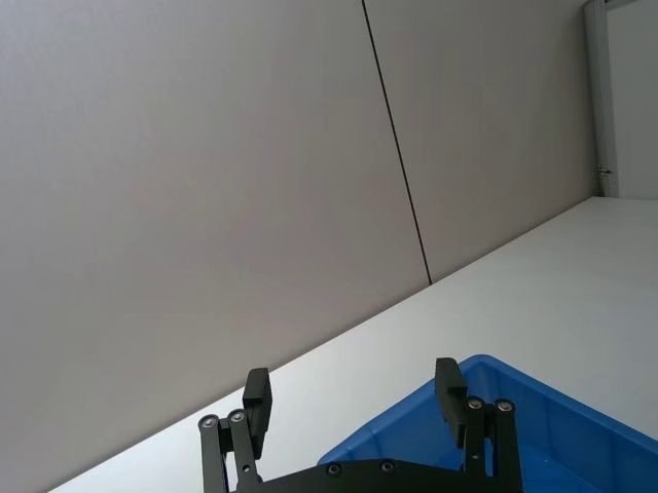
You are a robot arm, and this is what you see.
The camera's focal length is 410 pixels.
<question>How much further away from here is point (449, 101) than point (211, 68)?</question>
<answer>15.2 cm</answer>
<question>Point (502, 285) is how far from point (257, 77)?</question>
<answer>44.0 cm</answer>
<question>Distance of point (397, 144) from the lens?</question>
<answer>58.7 cm</answer>
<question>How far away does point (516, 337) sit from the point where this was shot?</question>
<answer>47.3 cm</answer>
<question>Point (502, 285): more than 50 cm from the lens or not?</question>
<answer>yes</answer>
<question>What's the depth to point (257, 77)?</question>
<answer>48.5 cm</answer>
